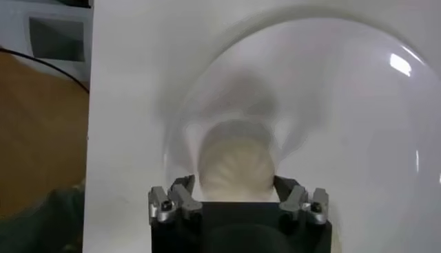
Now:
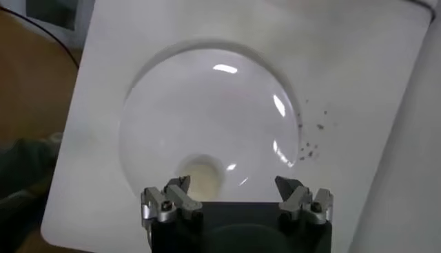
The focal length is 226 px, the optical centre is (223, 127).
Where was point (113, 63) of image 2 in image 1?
[137, 81]
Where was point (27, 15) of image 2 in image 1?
[34, 55]
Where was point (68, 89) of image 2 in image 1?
hidden
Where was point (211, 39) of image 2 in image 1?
[279, 10]
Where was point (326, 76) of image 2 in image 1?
out of view
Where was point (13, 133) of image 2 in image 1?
[46, 183]
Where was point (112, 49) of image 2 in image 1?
[132, 61]
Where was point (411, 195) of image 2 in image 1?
out of view
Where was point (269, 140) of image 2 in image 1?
[400, 152]
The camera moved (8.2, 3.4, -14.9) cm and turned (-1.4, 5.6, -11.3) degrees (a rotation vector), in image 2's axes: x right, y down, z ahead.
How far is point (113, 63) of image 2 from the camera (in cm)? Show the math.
In image 1: (137, 81)
Lens distortion: small
Corrected for the turn = (137, 81) rotated by (1.4, -5.6, 11.3) degrees = (122, 54)
Shift in x = 122 - 113 = 9 px, too small to triangulate
Depth ≈ 38.0 cm
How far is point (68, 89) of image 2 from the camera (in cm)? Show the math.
In image 1: hidden, so can't triangulate
Depth ≈ 108.1 cm
